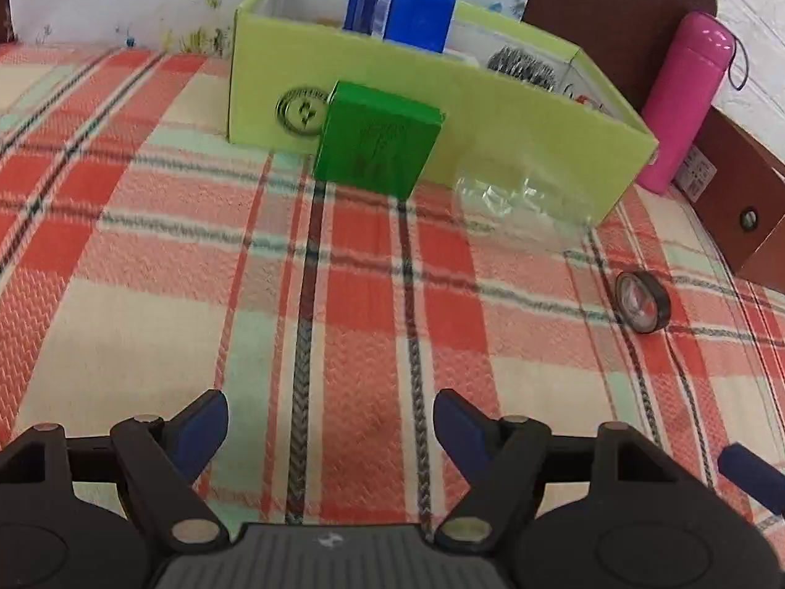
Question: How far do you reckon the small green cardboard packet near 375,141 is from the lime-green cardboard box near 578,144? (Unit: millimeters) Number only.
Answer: 131

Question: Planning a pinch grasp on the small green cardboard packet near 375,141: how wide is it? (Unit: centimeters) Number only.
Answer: 6.1

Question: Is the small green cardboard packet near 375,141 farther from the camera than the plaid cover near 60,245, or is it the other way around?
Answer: small green cardboard packet

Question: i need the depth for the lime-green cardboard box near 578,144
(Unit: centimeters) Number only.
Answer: 24.8

